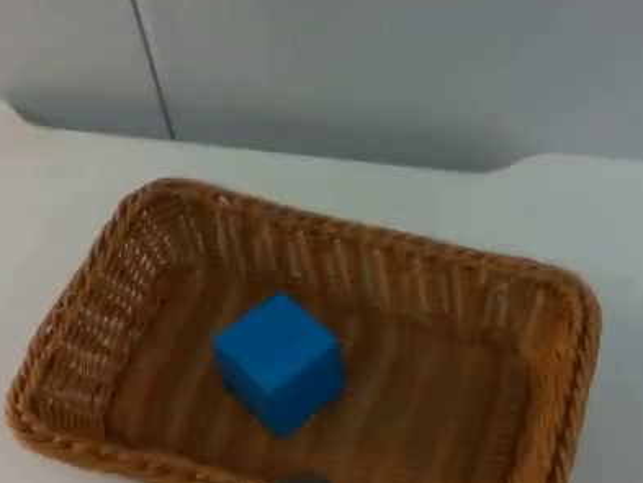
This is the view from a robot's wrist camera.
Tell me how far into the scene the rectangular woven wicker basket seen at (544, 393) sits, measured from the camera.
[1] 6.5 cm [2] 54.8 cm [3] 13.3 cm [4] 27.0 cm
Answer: [2]
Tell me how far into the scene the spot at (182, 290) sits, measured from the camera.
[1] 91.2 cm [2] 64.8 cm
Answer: [2]
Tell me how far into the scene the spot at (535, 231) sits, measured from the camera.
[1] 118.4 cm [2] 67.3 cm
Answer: [2]
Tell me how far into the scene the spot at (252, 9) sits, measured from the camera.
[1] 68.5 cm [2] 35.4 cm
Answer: [1]
